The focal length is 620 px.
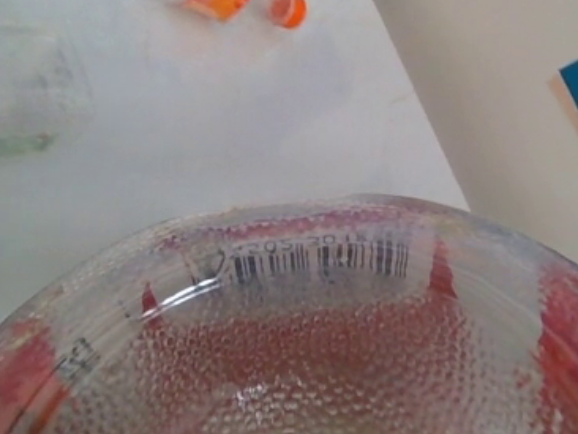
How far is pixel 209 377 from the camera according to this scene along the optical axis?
0.072 metres

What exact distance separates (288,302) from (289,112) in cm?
43.7

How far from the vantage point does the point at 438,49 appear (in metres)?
0.722

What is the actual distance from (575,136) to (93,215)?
1.656ft

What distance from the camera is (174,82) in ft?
1.403

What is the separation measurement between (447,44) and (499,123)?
0.114m

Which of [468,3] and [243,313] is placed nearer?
[243,313]

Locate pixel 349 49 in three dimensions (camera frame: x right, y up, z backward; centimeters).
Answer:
(6.0, 16.5, -60.4)

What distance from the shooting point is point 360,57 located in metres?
0.613

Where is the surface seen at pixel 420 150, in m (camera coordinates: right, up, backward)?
(0.135, 0.068, -0.624)

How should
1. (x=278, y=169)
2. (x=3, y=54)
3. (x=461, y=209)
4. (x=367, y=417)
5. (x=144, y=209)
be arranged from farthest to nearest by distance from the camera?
1. (x=461, y=209)
2. (x=278, y=169)
3. (x=144, y=209)
4. (x=3, y=54)
5. (x=367, y=417)

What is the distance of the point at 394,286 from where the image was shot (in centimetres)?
7.5

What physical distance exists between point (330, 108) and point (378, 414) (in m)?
0.488

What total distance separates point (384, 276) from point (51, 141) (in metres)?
0.285

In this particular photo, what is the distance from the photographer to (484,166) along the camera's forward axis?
0.705m

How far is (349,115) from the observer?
1.836ft

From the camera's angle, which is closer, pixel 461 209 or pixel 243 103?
pixel 243 103

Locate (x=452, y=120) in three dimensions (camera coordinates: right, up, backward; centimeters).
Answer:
(19.4, 11.4, -72.2)

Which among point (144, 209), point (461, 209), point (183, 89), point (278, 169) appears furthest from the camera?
point (461, 209)

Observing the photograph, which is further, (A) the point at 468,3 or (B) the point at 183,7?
(A) the point at 468,3

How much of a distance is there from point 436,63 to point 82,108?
47.9cm

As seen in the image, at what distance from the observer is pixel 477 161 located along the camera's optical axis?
2.328 ft

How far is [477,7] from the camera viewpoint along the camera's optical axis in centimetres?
68.2
